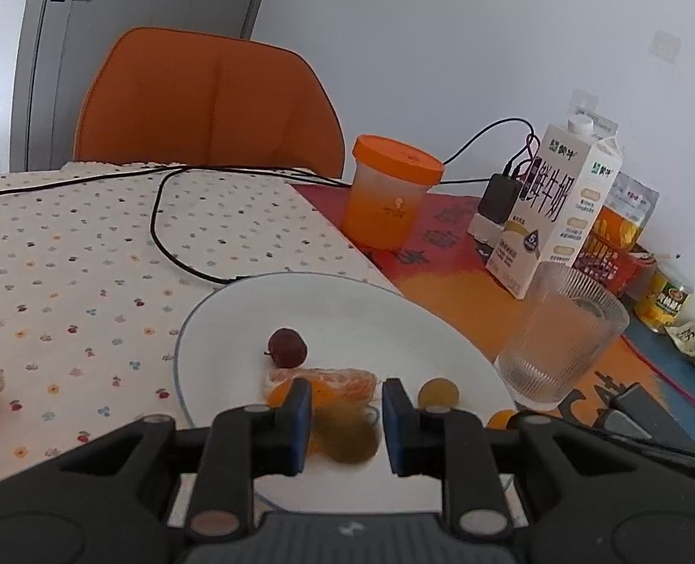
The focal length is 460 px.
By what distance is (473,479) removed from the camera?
0.234 feet

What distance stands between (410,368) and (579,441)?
9.15 inches

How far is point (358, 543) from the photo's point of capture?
0.055 meters

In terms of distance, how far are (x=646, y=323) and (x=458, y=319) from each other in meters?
0.388

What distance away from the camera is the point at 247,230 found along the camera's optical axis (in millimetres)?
444

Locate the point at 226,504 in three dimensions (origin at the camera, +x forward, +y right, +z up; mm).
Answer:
(64, -19, -35)

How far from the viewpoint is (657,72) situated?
58.2 centimetres

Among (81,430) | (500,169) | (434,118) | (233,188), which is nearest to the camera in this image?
(81,430)

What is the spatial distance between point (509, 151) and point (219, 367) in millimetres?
782

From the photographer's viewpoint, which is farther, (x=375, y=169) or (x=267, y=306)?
(x=375, y=169)

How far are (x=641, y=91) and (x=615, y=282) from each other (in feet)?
1.125

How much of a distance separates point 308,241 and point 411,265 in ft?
0.384

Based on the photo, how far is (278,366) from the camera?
279 mm

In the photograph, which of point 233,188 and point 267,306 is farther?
point 233,188

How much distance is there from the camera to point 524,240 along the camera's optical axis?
496 millimetres

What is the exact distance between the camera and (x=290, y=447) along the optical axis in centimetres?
9.6

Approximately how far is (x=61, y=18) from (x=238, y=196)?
1300 millimetres

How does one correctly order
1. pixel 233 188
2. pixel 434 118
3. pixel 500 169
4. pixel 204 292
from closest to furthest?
pixel 204 292 < pixel 233 188 < pixel 500 169 < pixel 434 118

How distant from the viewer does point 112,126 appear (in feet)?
1.889

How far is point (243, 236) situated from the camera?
1.415ft

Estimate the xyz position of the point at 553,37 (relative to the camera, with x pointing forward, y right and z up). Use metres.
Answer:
(0.721, 0.393, 0.468)

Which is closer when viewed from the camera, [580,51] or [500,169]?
[580,51]

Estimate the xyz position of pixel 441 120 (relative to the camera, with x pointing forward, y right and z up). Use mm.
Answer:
(965, 211, 361)
